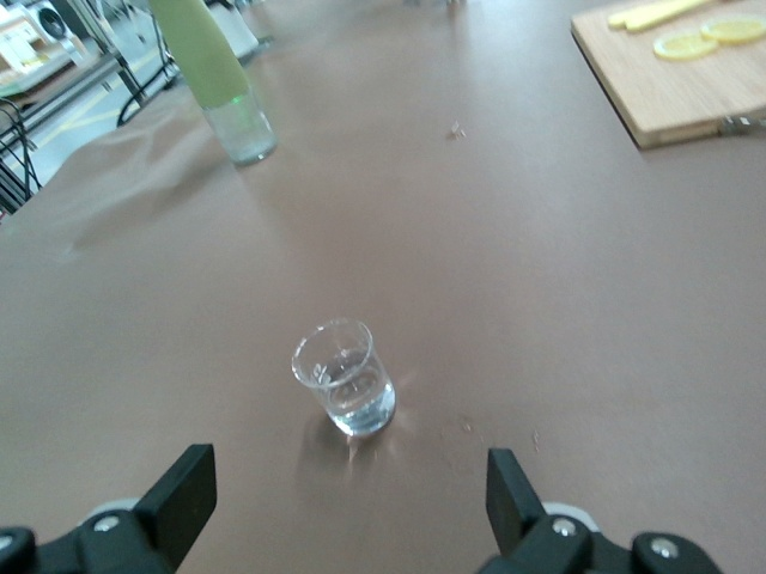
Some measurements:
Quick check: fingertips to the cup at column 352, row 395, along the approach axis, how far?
Estimated 0.099 m.
